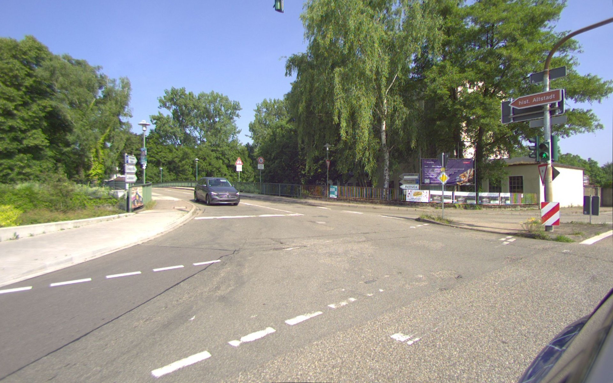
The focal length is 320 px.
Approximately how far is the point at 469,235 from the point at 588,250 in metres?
2.83

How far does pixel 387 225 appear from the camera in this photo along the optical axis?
11.6 metres

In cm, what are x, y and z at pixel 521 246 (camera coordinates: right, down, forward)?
(578, 148, 836)

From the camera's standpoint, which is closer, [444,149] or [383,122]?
[383,122]

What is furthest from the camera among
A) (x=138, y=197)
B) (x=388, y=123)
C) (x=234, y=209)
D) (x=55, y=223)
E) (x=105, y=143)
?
(x=105, y=143)

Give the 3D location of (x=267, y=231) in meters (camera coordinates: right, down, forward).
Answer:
(-1.08, 1.29, 9.72)

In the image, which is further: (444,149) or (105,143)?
(105,143)

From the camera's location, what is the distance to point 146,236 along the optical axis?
8.31 meters

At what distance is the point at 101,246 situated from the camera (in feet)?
21.8

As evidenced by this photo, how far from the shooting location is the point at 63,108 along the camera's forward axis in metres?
33.5

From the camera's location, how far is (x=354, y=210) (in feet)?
55.2

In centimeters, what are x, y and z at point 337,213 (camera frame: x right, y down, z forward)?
(166, 115, 1494)

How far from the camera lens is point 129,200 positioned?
477 inches

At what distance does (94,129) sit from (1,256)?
130ft

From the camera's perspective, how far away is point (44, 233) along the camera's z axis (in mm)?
7984

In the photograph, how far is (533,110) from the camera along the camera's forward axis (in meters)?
11.1

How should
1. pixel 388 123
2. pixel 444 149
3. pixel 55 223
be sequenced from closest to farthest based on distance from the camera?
1. pixel 55 223
2. pixel 388 123
3. pixel 444 149

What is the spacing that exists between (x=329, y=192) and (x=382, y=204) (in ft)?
13.4

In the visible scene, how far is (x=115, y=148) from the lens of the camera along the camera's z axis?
43.1 metres

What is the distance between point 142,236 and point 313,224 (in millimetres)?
5571

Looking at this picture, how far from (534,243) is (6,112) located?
43422mm

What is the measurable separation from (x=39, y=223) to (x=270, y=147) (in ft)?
87.8

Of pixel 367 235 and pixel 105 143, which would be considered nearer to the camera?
pixel 367 235
